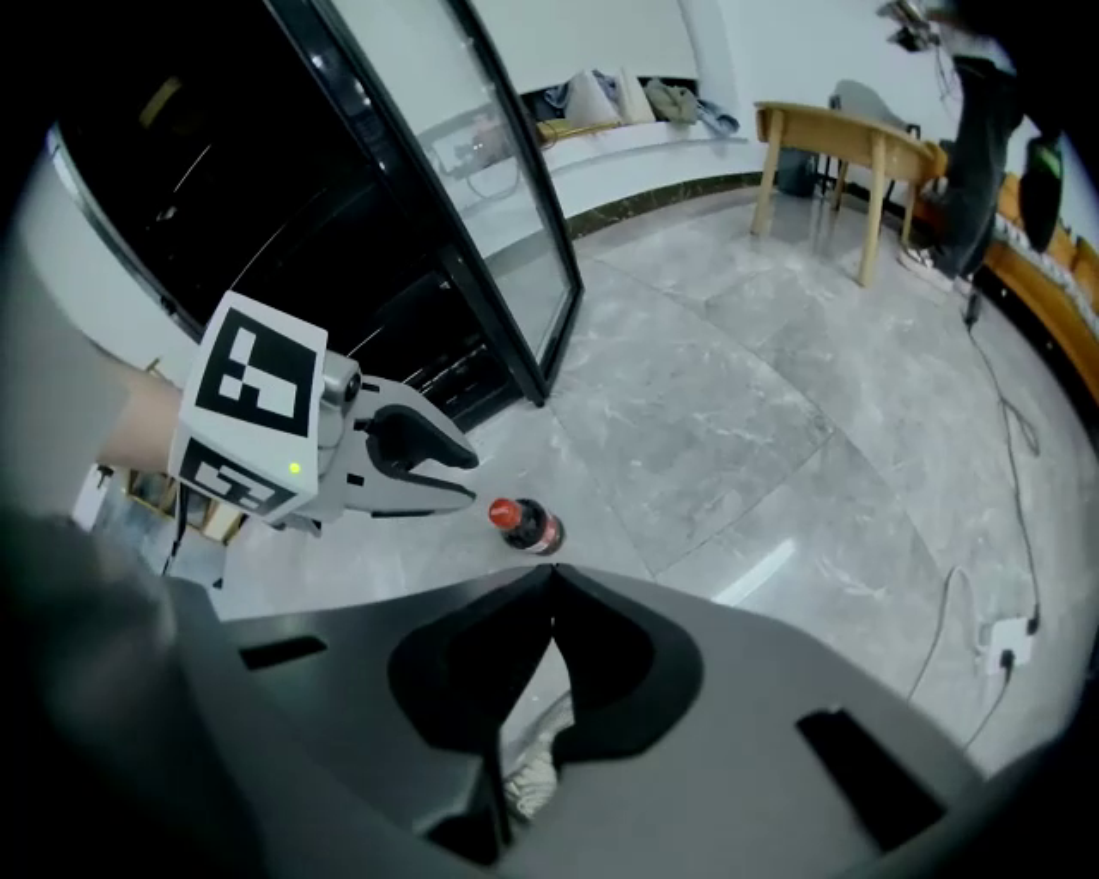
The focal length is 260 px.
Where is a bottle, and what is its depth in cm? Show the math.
Pixel: (524, 527)
Opposite edges: (510, 544), (541, 505)
Apparent size = sqrt((541 - 510)^2 + (544 - 505)^2) = 50 px
Actual size: about 6.1 cm
Depth = focal length * actual size / apparent size = 260 * 6.1 / 50 = 31.7 cm
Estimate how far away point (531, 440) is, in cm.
50.2
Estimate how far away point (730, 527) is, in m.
0.32
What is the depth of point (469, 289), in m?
0.30
